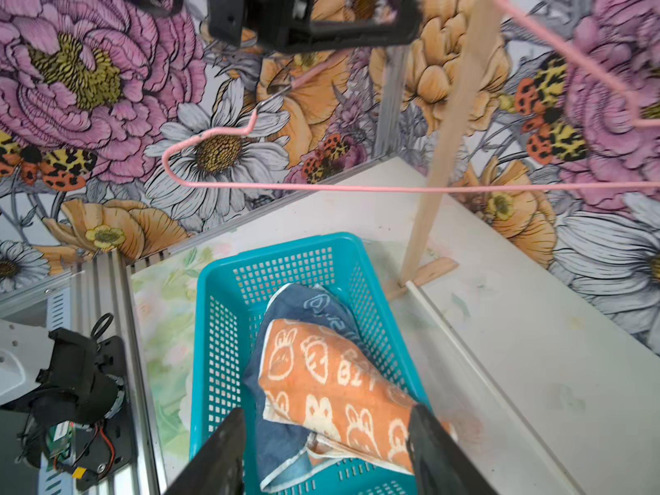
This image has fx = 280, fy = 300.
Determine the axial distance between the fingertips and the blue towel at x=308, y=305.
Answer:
0.323 meters
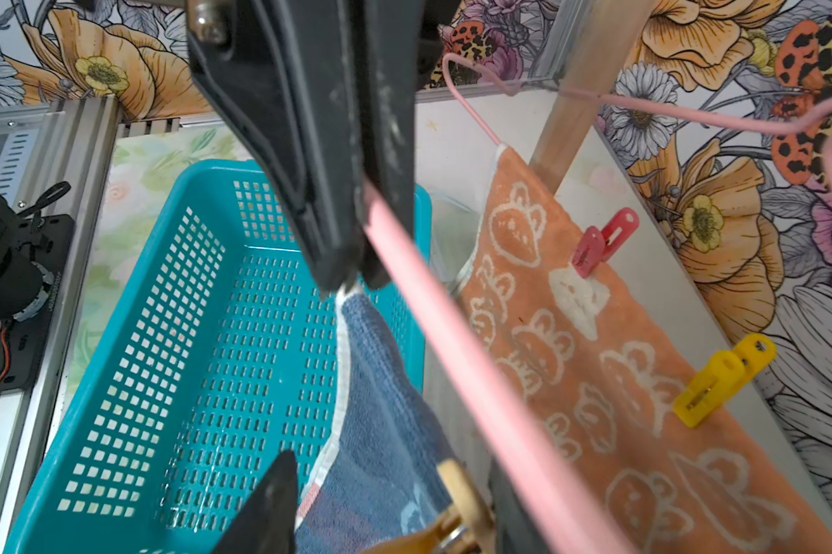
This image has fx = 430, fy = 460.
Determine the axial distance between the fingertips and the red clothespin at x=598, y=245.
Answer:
0.145 meters
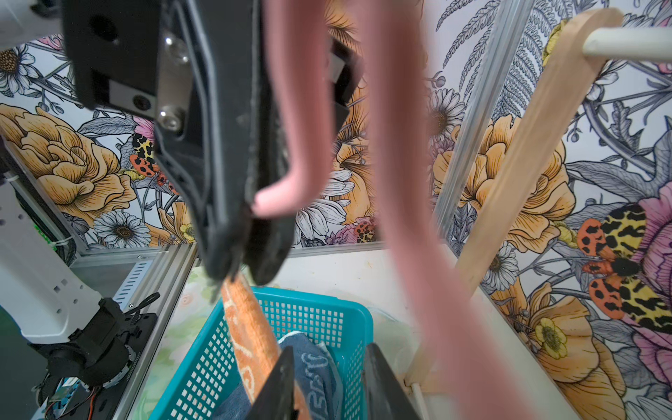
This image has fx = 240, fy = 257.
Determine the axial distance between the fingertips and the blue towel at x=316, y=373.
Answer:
0.174 meters
